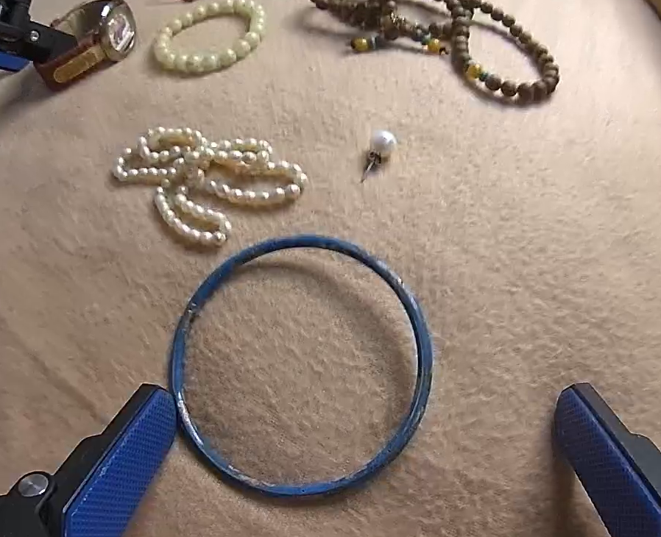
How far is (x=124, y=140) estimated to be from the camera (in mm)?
161

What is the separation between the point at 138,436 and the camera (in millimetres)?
90

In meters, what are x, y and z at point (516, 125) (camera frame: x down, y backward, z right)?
(-0.052, -0.149, 0.067)

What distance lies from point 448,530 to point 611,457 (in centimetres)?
4.2

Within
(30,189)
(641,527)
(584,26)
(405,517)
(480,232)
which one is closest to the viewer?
(641,527)

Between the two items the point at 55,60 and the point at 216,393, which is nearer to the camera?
the point at 216,393

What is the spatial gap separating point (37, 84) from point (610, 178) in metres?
0.272

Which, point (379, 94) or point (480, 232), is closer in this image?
point (480, 232)

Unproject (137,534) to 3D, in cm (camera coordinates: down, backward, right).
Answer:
(6.9, -9.6, -5.2)

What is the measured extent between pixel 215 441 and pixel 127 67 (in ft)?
0.572

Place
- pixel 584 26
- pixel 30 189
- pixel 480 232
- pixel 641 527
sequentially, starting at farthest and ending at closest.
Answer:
pixel 584 26 > pixel 30 189 > pixel 480 232 > pixel 641 527

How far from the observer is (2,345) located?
124mm

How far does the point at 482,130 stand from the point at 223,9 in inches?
5.88

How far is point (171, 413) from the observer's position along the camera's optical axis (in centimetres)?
10.7

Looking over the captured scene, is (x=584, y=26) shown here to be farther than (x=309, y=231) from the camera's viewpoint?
Yes

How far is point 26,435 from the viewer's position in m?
0.109

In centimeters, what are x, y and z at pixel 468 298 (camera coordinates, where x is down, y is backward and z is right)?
(0.8, -11.9, 3.7)

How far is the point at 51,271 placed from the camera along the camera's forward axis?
0.445 feet

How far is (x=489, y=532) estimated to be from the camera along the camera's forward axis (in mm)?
90

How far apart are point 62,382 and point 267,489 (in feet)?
0.230

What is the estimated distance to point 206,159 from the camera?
0.143 metres

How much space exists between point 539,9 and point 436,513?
0.767 feet

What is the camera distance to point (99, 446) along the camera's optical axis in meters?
0.081
